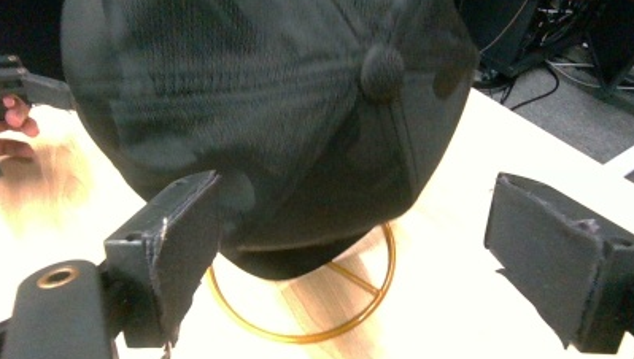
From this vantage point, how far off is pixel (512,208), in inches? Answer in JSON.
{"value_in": 3}

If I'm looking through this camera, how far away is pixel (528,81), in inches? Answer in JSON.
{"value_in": 62}

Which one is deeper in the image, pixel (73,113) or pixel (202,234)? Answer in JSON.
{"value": "pixel (73,113)"}

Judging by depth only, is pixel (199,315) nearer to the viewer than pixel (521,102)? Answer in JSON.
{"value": true}

